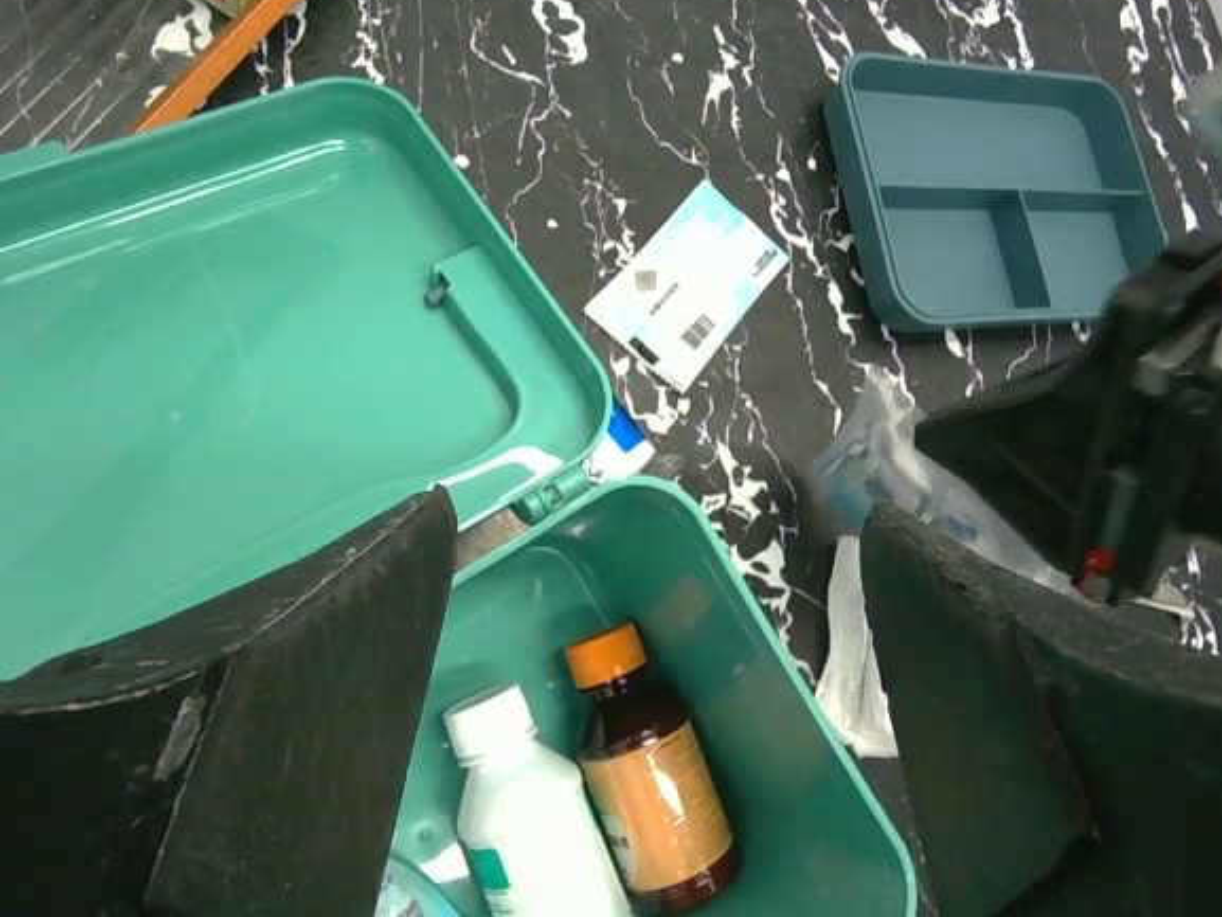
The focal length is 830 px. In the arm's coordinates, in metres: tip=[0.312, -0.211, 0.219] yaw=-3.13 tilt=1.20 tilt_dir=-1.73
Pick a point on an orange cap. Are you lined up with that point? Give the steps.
Orange cap: pixel (604, 657)
Spot straight below the gripper: (462, 600)
Offset right in the picture ≈ 0.048 m
Offset up in the picture ≈ -0.022 m
Picture right, in the arm's axes = (cos(yaw), sin(yaw)) = (cos(-3.13), sin(-3.13)) = (-1.000, -0.012)
Picture up, in the arm's axes = (-sin(yaw), cos(yaw)) = (0.012, -1.000)
Move = offset right · picture right + offset up · picture up = 0.048 · (-1.000, -0.012) + (-0.022) · (0.012, -1.000) = (-0.048, 0.021) m
Goal = tip + move = (0.312, -0.211) + (-0.048, 0.021) = (0.264, -0.190) m
Distance to move = √((-0.048)² + 0.021²) = 0.052 m
Lined up (within 0.02 m)? 0.052 ≥ 0.02, so no
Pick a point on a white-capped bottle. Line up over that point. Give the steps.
White-capped bottle: pixel (530, 833)
Spot straight below the gripper: (462, 600)
Offset right in the picture ≈ 0.021 m
Offset up in the picture ≈ -0.079 m
Picture right, in the arm's axes = (cos(yaw), sin(yaw)) = (cos(-3.13), sin(-3.13)) = (-1.000, -0.012)
Picture up, in the arm's axes = (-sin(yaw), cos(yaw)) = (0.012, -1.000)
Move = offset right · picture right + offset up · picture up = 0.021 · (-1.000, -0.012) + (-0.079) · (0.012, -1.000) = (-0.022, 0.079) m
Goal = tip + move = (0.312, -0.211) + (-0.022, 0.079) = (0.290, -0.132) m
Distance to move = √((-0.022)² + 0.079²) = 0.082 m
Lined up already (within 0.02 m)? 0.082 ≥ 0.02, so no
